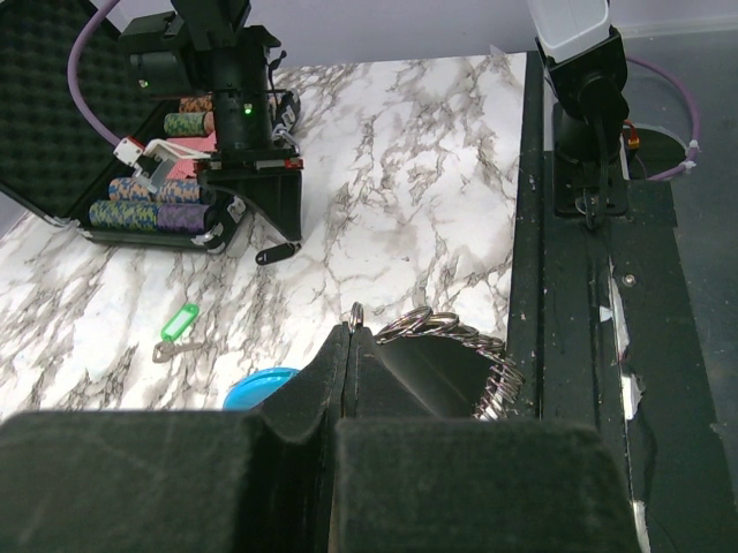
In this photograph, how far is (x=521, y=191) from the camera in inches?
20.10

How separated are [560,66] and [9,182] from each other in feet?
2.036

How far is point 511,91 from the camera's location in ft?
2.048

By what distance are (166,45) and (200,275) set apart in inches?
9.46

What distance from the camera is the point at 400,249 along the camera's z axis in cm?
49.1

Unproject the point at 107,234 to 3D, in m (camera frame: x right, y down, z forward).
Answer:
(-0.328, -0.059, 0.556)

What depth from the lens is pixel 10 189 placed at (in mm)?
531

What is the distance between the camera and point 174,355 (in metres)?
0.462

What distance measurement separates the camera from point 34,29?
1.871 ft

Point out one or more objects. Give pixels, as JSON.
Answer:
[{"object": "links", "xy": [456, 328]}]

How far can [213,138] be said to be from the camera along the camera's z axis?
636 millimetres

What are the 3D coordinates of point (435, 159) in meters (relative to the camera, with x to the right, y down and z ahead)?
(0.080, -0.154, 0.569)

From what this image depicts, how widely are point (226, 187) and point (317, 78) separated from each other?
39.2cm

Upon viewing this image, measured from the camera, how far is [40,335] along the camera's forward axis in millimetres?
513

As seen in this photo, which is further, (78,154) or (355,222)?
(78,154)

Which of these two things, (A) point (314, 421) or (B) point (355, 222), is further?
(B) point (355, 222)

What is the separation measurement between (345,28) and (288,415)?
0.812m

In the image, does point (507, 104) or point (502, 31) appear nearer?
point (507, 104)
